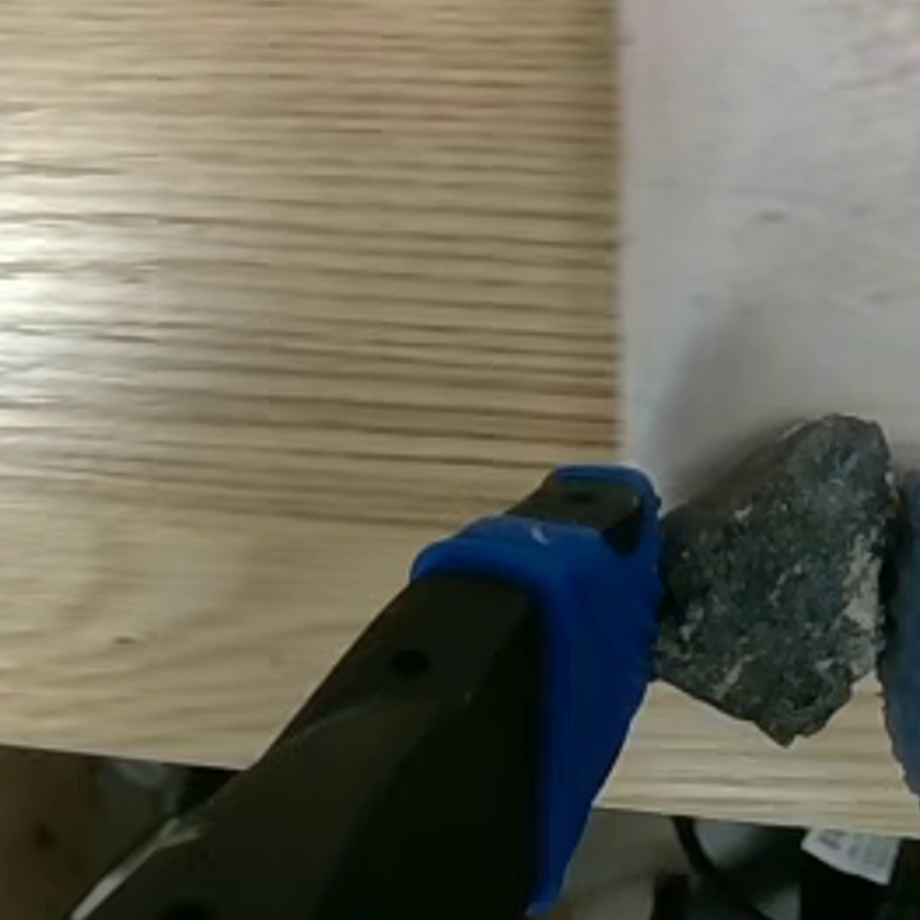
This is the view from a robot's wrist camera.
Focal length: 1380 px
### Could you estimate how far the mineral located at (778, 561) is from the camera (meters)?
Roughly 0.141 m.

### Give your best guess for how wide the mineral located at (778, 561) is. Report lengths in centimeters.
It measures about 2.2 cm.

